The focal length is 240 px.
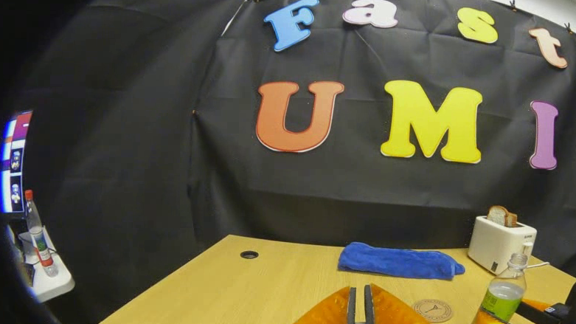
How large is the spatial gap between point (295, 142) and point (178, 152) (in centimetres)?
43.4

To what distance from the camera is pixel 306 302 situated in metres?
0.37

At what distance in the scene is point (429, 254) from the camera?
493 mm

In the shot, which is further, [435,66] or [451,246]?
[435,66]

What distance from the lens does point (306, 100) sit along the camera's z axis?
2.567ft

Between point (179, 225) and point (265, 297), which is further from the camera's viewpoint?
point (179, 225)

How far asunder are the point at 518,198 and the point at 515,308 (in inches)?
24.03

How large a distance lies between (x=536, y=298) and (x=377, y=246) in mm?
503

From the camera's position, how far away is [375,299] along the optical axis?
0.345 feet

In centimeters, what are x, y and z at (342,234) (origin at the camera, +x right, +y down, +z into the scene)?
(16.1, 25.0, 67.3)

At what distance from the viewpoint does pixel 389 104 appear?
0.68 meters

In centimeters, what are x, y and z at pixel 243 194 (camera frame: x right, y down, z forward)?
(-15.7, 12.0, 79.1)

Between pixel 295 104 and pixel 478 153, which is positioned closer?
pixel 478 153

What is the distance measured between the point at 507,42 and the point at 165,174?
1430 millimetres

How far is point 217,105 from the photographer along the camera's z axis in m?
0.86

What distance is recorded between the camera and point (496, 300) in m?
0.14

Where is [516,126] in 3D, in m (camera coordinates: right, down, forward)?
(0.724, -0.174, 0.496)

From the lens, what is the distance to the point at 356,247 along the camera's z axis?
0.60m

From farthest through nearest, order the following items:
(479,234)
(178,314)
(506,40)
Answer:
(506,40) → (479,234) → (178,314)

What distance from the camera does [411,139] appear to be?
2.077 feet

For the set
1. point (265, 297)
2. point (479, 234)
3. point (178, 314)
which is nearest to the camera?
point (178, 314)

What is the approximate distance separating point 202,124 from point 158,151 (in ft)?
0.68

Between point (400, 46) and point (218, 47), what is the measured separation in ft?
2.50
